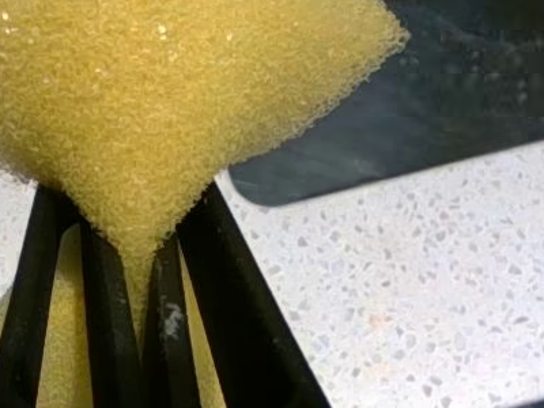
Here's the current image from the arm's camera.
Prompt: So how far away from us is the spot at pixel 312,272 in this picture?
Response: ~0.365 m

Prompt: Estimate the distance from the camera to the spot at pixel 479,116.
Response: ~0.696 m

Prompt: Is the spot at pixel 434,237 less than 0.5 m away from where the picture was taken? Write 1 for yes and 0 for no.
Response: 1

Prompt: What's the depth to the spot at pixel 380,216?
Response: ~0.379 m

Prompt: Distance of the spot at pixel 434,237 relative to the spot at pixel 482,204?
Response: ~0.026 m

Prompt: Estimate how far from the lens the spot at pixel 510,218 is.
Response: ~0.390 m

